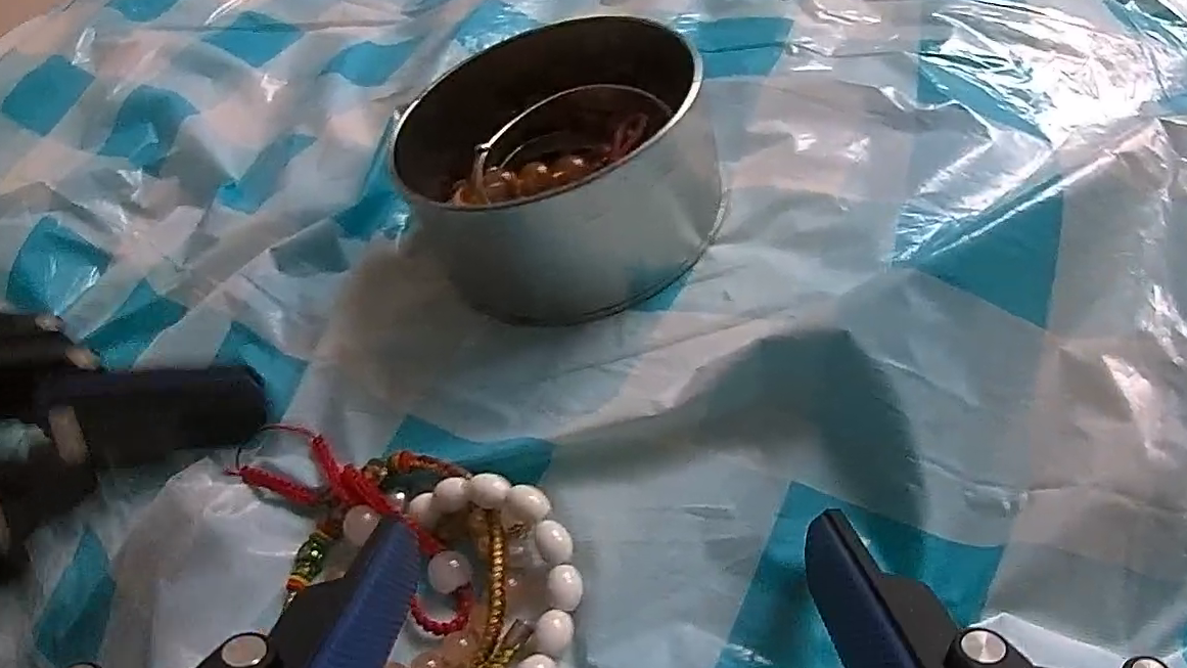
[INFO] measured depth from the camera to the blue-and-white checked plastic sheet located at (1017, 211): 134 mm.
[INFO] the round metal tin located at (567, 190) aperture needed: 85 mm.
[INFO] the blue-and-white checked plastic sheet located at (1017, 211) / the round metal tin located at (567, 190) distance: 115 mm.
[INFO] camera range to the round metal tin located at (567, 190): 145 mm.
